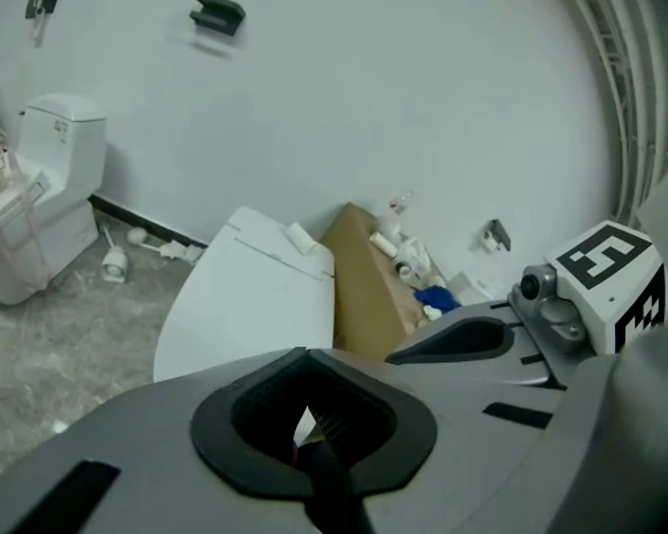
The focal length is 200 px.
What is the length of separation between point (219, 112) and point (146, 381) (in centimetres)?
101.5

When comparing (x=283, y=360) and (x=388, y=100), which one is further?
(x=388, y=100)

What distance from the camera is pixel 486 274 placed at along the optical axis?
4.701ft

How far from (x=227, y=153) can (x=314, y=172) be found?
36.7 centimetres

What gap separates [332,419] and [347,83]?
0.882 m

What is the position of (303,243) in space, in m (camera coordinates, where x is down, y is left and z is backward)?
(-0.076, 0.099, -0.650)

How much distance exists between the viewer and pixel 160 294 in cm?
68.6

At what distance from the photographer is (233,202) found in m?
0.807

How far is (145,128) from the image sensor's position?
0.498 meters

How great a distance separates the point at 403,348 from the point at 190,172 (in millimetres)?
967

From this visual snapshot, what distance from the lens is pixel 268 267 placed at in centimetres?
54.0

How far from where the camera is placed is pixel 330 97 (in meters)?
0.597

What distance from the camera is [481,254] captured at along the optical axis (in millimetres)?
1267

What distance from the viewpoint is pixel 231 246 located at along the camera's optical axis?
501mm

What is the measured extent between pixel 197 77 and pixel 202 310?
81.7 centimetres

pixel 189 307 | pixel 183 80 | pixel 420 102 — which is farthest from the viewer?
pixel 420 102

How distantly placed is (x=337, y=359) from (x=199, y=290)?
401 mm

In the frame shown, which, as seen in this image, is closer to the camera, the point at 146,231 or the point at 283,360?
the point at 283,360

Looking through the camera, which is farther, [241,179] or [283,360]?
[241,179]

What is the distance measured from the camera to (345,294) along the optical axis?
0.630 m

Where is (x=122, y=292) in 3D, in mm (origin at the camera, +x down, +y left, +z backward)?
(129, 861, -568)

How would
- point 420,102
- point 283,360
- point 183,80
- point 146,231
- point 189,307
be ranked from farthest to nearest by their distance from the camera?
1. point 146,231
2. point 420,102
3. point 183,80
4. point 189,307
5. point 283,360

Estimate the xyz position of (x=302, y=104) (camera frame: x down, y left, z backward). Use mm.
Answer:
(-595, 99, -599)
